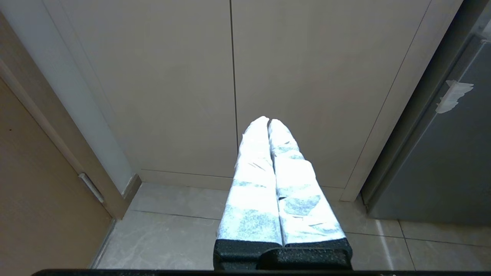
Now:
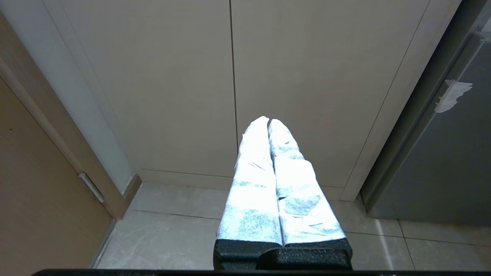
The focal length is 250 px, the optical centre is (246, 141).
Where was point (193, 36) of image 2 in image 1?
[193, 36]
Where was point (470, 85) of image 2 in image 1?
[471, 85]
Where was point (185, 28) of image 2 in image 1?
[186, 28]
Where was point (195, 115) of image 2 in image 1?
[195, 115]
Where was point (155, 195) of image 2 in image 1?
[155, 195]
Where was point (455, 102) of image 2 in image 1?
[456, 102]
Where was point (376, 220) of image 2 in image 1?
[377, 221]
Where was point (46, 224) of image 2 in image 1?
[46, 225]
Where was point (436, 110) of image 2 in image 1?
[437, 111]
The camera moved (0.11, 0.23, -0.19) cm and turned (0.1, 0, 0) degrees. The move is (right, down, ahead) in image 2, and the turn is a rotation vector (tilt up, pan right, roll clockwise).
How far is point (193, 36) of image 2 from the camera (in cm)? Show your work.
Same point in image 1: (193, 36)
Lens distortion: small
Corrected for the turn = (193, 36) rotated by (-0.1, 0, 0) degrees = (193, 37)
Shift in y = 37 − 36 = 1 px, too small to triangulate
Estimated depth ≈ 70.1 cm
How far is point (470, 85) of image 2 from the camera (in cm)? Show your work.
Same point in image 1: (471, 85)
Lens distortion: small
Corrected for the turn = (471, 85) rotated by (-0.1, 0, 0) degrees = (471, 85)
Shift in x = 471 − 470 = 1 px, too small to triangulate
Estimated depth ≈ 59.6 cm
